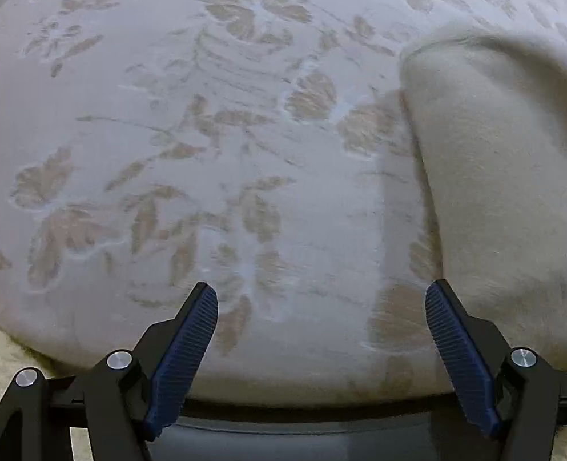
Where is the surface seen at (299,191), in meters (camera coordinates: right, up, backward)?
(0.012, 0.029, -0.258)

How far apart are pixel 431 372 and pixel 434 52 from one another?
26.0 cm

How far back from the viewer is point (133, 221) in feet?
0.79

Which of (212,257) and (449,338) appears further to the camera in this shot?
(212,257)

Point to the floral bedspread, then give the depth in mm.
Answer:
(184,112), 284 mm

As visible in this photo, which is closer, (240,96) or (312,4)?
(240,96)

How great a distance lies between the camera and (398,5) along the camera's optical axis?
0.38m

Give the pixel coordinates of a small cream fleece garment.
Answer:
(527, 180)

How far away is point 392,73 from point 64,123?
12.79 inches

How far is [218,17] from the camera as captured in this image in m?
0.34

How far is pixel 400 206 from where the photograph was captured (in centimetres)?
25.7

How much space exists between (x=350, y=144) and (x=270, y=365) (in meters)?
0.18

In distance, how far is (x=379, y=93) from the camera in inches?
12.02

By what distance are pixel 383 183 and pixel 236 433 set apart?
0.686 ft

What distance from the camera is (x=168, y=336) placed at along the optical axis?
90mm

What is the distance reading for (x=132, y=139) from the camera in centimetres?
26.9

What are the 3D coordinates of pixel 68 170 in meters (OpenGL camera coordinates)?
(-0.180, 0.045, -0.253)

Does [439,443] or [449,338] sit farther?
[439,443]

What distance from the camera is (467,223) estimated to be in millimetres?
201
